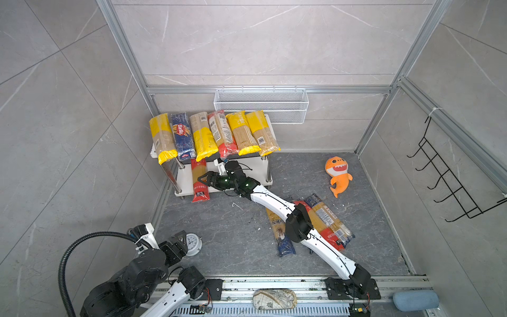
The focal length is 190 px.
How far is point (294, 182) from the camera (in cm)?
108.6
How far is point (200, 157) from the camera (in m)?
0.71
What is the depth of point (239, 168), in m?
0.78
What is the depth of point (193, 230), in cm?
90.6
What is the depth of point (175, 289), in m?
0.63
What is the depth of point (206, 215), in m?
0.96
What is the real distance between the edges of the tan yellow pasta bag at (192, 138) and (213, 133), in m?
0.08
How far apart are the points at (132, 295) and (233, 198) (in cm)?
63.7
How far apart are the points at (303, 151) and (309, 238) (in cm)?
67.0
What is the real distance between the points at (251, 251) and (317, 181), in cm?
53.1
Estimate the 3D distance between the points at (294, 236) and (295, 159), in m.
0.60
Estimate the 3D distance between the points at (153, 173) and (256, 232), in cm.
59.8
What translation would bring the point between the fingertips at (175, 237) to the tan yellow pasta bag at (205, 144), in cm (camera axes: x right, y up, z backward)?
7.1, 31.5, -9.7
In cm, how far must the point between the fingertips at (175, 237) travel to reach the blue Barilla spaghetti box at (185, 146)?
31.6
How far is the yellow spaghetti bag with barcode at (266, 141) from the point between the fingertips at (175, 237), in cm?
45.9
